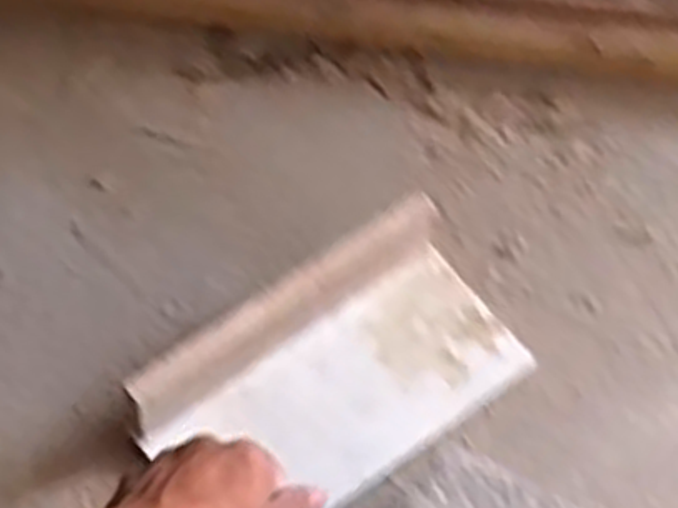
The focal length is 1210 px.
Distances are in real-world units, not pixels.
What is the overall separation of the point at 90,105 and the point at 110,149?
0.150 feet

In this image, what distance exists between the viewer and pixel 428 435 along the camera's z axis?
863 mm

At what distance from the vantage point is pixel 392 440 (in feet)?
2.823

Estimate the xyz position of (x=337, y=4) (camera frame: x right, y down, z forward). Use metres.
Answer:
(-0.002, -0.215, 1.063)

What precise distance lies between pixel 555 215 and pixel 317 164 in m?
0.198

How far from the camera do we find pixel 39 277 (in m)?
0.935

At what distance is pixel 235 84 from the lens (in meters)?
1.034

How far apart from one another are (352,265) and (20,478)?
278 mm

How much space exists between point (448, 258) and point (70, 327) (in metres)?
0.296

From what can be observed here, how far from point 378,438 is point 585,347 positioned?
18.3 centimetres

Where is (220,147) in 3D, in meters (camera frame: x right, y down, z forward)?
(-0.098, -0.087, 1.005)

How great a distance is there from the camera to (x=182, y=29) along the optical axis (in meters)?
1.047

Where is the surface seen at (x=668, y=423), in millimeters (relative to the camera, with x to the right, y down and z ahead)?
(244, 126, 900)

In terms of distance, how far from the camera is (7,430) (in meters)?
0.878

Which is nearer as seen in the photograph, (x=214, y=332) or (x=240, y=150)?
(x=214, y=332)

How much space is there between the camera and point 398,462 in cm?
85.4

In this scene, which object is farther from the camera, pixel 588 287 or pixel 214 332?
pixel 588 287

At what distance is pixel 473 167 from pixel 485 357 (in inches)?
7.05

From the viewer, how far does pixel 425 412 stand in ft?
2.863

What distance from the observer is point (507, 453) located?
2.859ft
